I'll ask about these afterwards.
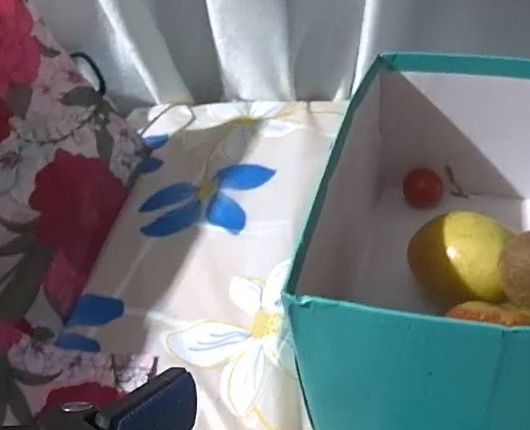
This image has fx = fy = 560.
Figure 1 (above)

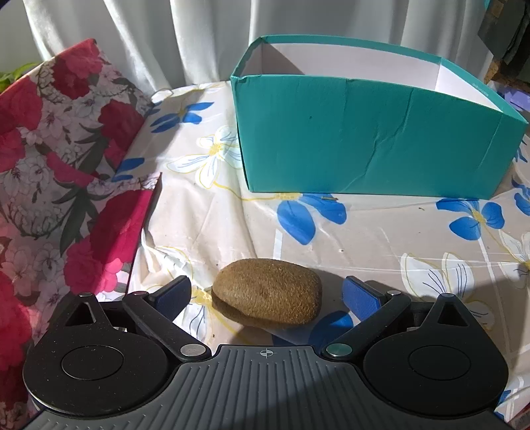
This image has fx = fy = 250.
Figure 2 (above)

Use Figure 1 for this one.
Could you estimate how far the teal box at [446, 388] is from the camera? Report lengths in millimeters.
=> roughly 197 mm
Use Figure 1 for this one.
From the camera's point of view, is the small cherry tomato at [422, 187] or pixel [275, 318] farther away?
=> the small cherry tomato at [422, 187]
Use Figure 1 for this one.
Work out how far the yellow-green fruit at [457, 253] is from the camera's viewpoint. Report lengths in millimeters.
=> roughly 271 mm
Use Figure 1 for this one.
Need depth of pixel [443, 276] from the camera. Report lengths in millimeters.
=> roughly 277 mm
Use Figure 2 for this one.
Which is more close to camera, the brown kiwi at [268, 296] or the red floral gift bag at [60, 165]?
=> the brown kiwi
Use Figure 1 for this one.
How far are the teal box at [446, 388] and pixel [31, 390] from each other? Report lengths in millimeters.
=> roughly 249 mm
